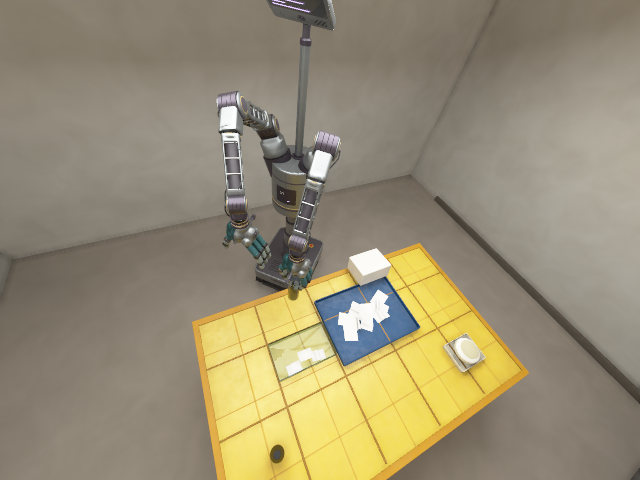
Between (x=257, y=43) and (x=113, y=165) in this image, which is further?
(x=113, y=165)

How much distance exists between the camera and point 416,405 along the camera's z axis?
146.8 centimetres

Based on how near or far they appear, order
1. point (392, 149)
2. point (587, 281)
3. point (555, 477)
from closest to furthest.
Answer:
point (555, 477), point (587, 281), point (392, 149)

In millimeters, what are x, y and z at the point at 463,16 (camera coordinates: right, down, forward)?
(1482, -2308, 2570)

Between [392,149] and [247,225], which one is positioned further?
[392,149]

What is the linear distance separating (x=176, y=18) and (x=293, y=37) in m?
0.866

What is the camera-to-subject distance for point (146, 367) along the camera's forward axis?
2046 mm

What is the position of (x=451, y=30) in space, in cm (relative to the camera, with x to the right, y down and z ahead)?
(138.9, -221.3, 262.9)

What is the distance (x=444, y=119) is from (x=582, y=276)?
2432mm

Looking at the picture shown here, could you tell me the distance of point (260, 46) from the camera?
6.657 feet

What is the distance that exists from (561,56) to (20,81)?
4245 millimetres

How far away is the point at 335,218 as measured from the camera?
3.390 m

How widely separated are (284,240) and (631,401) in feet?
11.915

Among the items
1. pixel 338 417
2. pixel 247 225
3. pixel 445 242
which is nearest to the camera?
pixel 247 225

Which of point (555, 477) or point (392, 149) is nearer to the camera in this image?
point (555, 477)

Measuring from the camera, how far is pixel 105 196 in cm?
239.6

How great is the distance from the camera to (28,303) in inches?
88.12

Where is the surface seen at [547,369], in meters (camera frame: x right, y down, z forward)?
(2.243, 1.277, 2.454)

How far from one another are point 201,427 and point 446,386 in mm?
1766

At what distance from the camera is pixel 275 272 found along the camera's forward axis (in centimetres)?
243.5

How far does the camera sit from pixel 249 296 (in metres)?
2.540

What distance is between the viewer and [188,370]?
2070 mm

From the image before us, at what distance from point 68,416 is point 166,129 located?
2.330 metres
